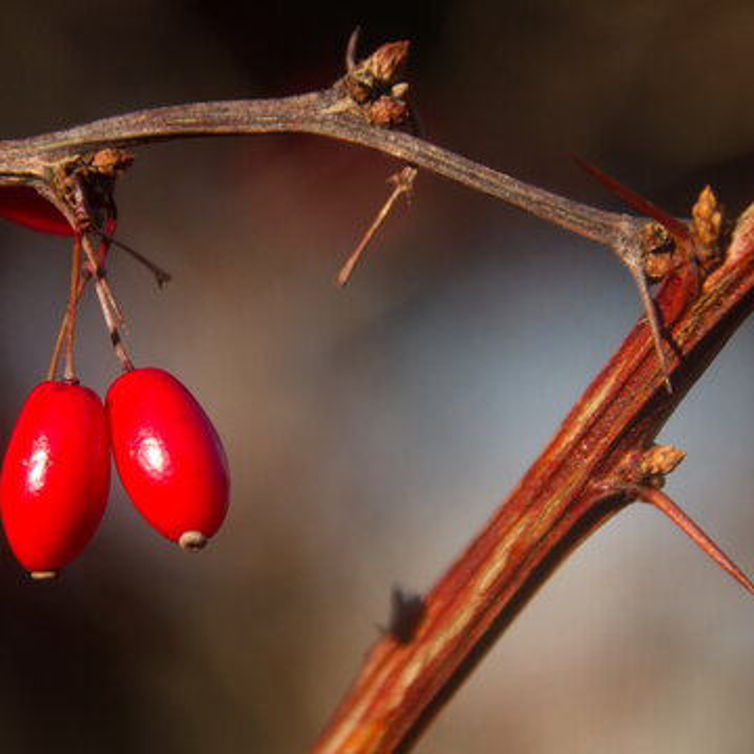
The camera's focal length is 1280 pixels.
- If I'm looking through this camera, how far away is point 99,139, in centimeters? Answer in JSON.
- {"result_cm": 6.2}
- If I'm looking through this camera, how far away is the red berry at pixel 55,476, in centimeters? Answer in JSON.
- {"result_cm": 6.0}
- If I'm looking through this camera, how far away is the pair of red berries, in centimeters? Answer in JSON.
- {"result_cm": 6.1}
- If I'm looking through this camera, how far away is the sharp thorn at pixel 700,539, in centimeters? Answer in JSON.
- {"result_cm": 5.5}
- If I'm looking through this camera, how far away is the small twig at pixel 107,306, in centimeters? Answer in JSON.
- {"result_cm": 6.7}
